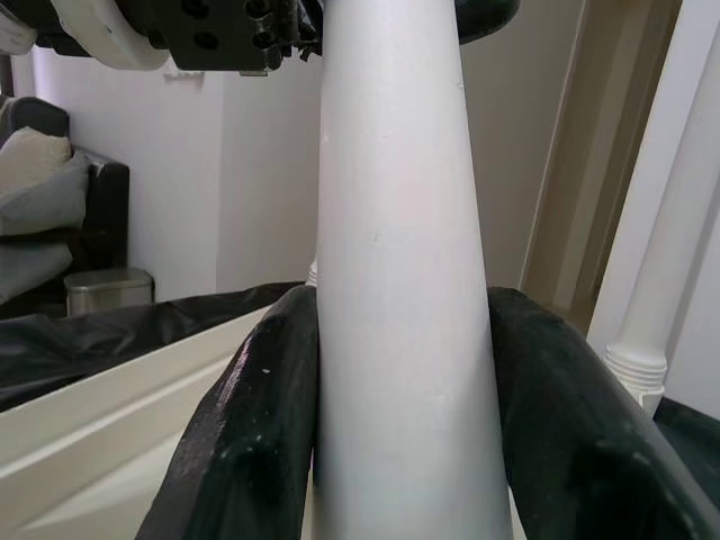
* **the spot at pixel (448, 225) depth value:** 8 centimeters
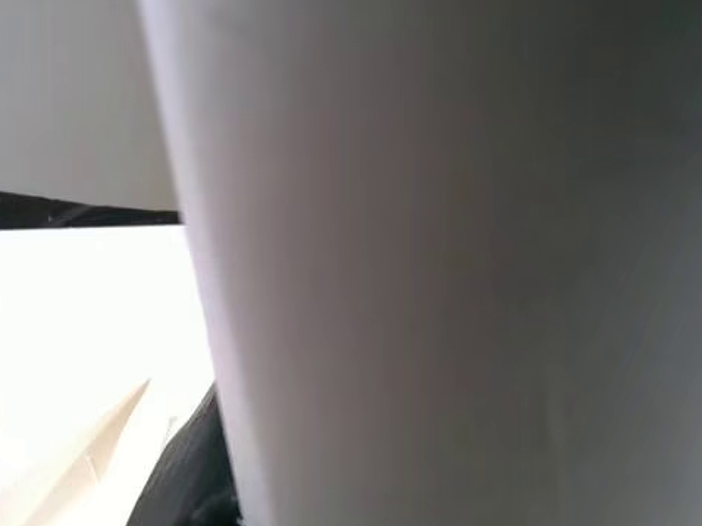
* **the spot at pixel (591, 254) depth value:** 5 centimeters
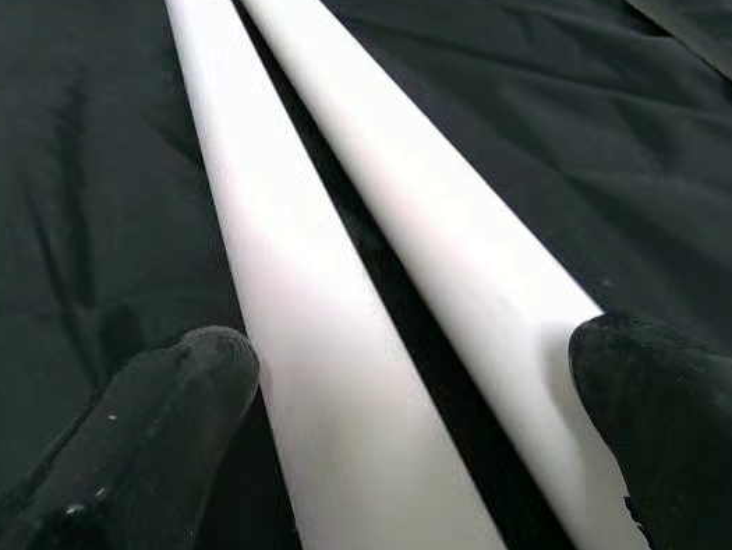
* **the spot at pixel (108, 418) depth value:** 6 centimeters
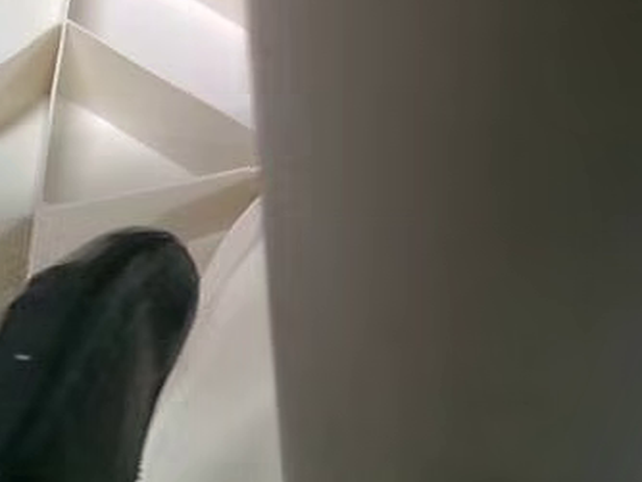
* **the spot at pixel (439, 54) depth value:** 11 centimeters
